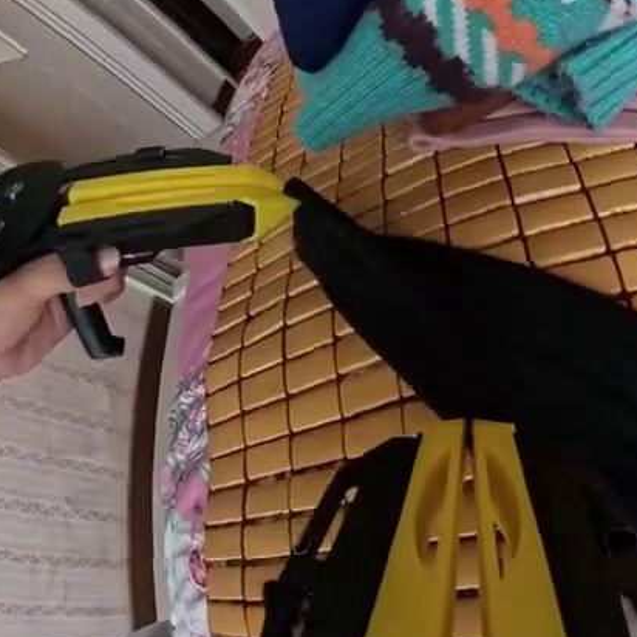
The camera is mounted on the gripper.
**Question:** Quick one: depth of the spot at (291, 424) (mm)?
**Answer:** 237 mm or so.

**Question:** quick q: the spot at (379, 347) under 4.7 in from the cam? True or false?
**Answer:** false

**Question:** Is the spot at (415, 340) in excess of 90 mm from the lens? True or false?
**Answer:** true

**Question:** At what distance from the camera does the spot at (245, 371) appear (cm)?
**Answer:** It's roughly 28.4 cm from the lens.

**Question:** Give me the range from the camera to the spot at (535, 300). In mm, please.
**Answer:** It's 167 mm away.

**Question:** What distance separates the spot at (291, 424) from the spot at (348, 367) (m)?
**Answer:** ~0.046 m

